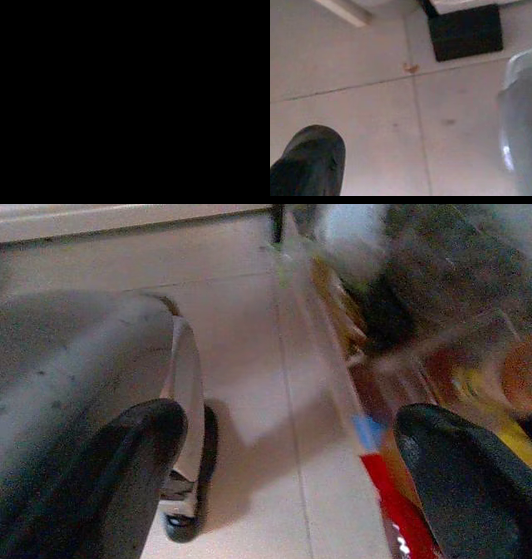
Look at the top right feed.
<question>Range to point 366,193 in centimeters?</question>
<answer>~56.8 cm</answer>
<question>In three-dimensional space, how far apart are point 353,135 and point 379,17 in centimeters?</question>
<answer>~21.4 cm</answer>
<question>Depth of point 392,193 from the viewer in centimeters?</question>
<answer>~55.8 cm</answer>
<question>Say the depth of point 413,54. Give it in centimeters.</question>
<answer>~56.6 cm</answer>
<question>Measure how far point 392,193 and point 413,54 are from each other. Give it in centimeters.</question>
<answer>~24.6 cm</answer>
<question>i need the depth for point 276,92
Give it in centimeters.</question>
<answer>~62.6 cm</answer>
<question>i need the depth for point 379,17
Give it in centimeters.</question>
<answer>~58.3 cm</answer>
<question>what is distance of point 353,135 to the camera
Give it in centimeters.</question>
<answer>~58.7 cm</answer>
